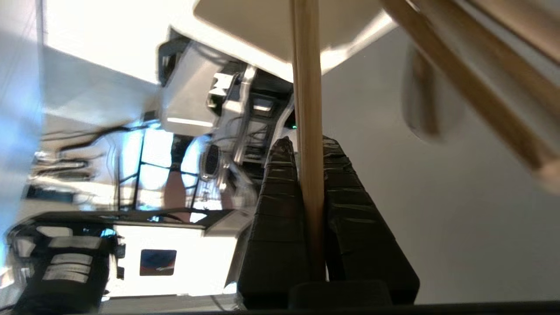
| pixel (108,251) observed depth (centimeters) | 37.3 |
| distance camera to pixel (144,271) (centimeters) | 42.2 |
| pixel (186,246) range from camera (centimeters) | 41.6 |
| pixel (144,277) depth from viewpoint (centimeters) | 42.6 |
